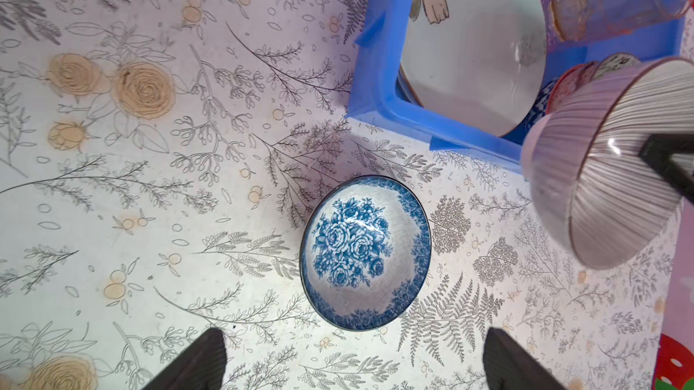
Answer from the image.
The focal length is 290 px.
Question: Is the tool tip left of the blue-white floral bowl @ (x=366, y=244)? Write 1 for yes and 0 for no.
Answer: 1

Question: How far ahead of the fingertips, along the gripper's axis, is the blue-white floral bowl? Roughly is fine. Don't use digits.
Answer: sixteen centimetres

